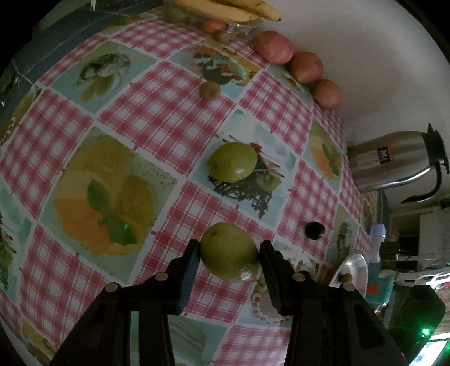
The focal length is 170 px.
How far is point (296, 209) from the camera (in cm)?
22.6
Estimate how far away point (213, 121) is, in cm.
18.9
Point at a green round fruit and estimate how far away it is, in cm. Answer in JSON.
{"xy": [228, 253], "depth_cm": 10.4}
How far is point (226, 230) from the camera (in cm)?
11.2
